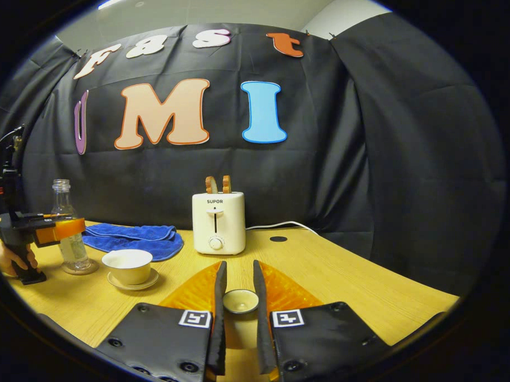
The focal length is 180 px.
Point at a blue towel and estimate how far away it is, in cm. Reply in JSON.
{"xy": [156, 239], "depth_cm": 47.2}
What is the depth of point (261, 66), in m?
0.654
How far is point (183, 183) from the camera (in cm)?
64.7
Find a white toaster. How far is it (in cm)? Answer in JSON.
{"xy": [218, 207], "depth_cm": 42.0}
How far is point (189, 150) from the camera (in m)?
0.635
